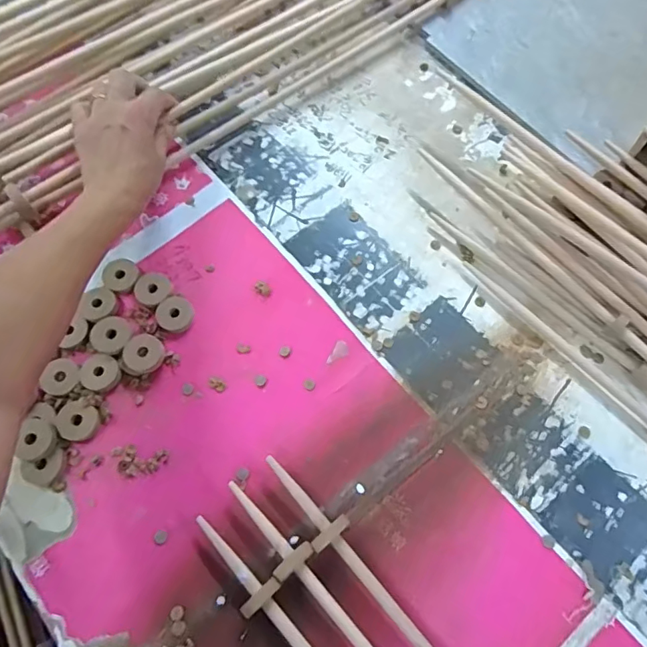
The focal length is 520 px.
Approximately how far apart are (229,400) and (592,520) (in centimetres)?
33.7

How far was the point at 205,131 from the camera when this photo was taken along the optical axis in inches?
23.09

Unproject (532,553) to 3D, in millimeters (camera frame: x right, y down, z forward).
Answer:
(176, 194, 427)

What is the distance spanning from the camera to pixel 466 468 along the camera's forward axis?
0.456 m

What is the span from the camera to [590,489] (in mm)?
447

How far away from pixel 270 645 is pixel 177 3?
2.287 ft

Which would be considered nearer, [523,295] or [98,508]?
[98,508]

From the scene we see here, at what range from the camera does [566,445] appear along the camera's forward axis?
0.462 metres

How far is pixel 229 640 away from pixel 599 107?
0.656m

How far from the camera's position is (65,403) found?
47.5cm

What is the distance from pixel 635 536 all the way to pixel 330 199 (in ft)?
1.408

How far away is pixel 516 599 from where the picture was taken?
0.415m

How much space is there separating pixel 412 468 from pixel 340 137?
1.220 feet

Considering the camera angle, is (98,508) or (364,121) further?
(364,121)

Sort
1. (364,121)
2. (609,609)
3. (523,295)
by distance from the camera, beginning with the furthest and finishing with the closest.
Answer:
(364,121) > (523,295) > (609,609)

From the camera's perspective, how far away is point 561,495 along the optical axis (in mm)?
446

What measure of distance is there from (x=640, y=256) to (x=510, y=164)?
0.169 m

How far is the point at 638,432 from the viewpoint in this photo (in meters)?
0.465

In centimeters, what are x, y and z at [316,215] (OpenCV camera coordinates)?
(-0.7, -11.5, 55.8)

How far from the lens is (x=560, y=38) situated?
628 millimetres

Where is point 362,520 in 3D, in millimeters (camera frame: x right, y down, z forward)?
(34, 169, 442)

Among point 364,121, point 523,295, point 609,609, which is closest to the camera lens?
point 609,609
